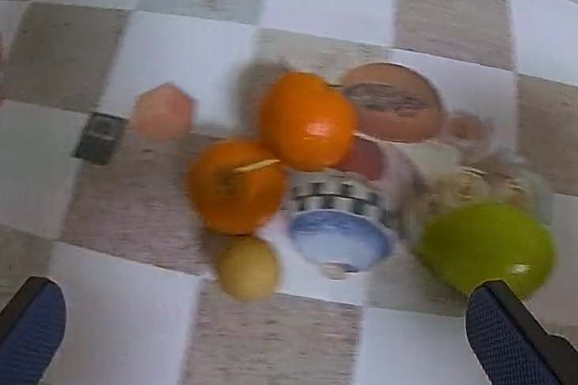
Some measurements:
Operator: Cropping steadily from the right border, which object starts losing pixels first: the small yellow fruit near (247, 267) or the green fruit near (486, 247)?
Robot: the green fruit
Operator: If we keep only the pixel columns to the left of the green fruit near (486, 247)'s center, is the small yellow fruit near (247, 267)'s center kept?
Robot: yes
